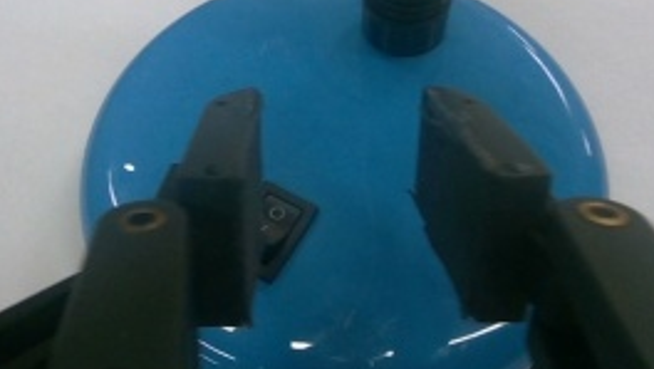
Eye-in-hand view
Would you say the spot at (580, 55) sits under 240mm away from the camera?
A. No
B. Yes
B
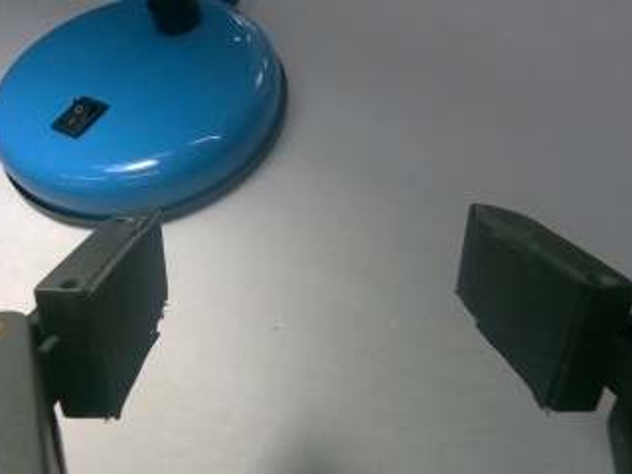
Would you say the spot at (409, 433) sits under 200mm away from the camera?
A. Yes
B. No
A
